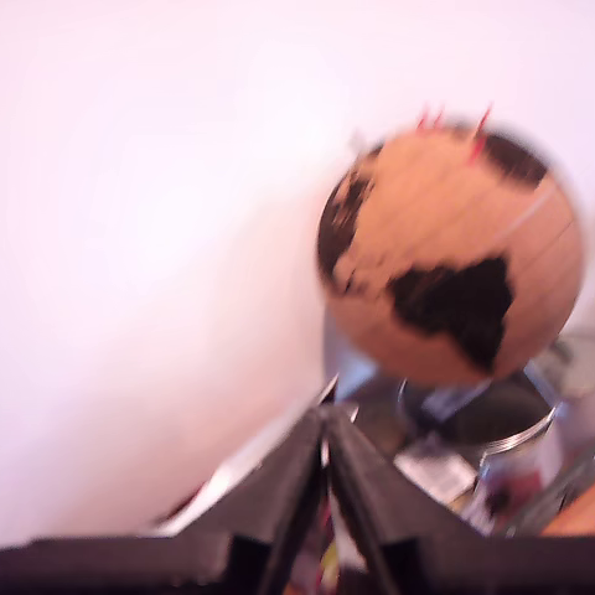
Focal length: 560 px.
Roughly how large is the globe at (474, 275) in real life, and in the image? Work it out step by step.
Actual span ~ 22.5 cm
Edges: (347, 171), (552, 338)
Span in the image = sqrt((552 - 347)**2 + (338 - 171)**2) = 264 px
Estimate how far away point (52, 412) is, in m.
0.56
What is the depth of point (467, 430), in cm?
59.6
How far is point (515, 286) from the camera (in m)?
0.43
